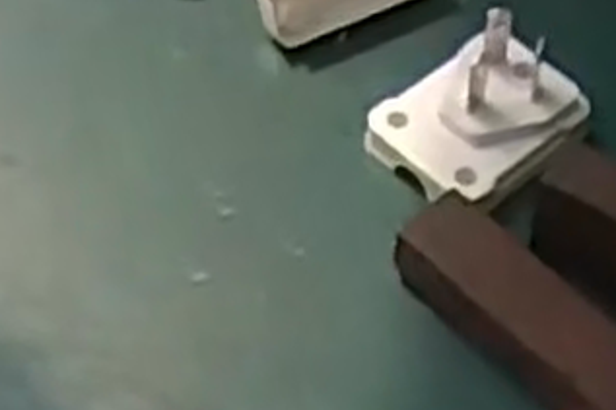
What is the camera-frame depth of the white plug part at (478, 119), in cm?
36.2
